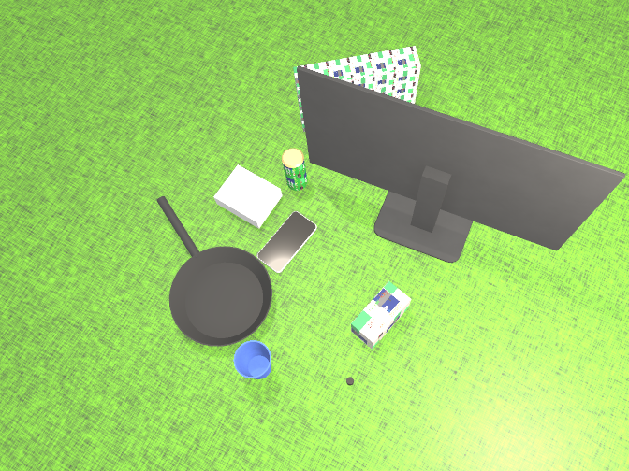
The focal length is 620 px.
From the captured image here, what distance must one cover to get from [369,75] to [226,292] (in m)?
0.611

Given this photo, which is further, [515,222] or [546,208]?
[515,222]

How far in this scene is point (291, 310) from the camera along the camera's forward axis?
4.822 ft

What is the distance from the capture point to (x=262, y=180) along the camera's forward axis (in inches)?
60.87

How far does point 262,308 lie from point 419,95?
0.705 metres

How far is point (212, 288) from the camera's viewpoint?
1497 mm

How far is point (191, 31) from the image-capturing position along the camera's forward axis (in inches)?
69.96

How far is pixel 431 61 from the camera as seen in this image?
1.696 m

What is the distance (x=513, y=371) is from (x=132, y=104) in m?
1.189

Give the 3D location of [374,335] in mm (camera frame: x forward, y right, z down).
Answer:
(1358, 132, 219)

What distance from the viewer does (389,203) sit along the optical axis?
1.542 metres

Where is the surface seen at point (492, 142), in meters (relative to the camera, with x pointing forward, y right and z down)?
(1.103, 0.317, -0.165)

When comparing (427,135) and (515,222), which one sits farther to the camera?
(515,222)

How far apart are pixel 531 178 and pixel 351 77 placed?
507 millimetres

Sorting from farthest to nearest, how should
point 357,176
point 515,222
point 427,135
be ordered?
point 357,176, point 515,222, point 427,135

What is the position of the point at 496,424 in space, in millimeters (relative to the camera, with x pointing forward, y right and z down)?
(1352, 396, 413)

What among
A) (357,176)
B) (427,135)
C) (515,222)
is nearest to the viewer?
(427,135)

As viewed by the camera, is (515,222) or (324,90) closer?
(324,90)

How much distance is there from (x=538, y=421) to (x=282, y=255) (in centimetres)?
68.8

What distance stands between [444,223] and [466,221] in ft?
0.180

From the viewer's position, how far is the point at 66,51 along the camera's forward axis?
5.825ft

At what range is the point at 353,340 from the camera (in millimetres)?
1436

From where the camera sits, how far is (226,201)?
5.025 feet
